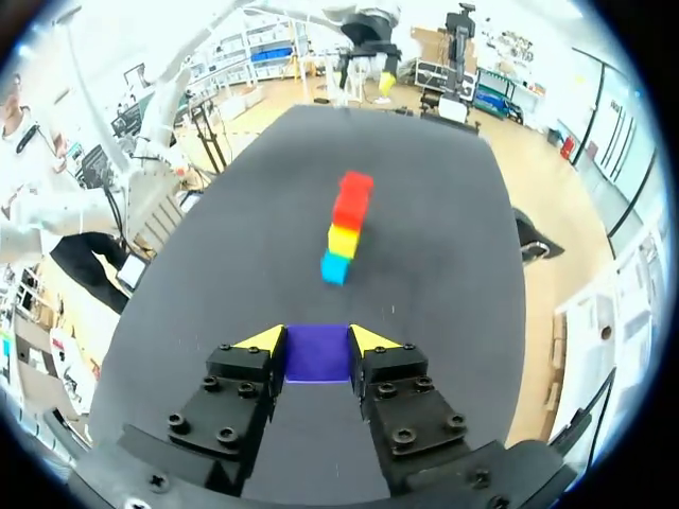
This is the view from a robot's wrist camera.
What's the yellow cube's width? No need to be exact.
3 centimeters
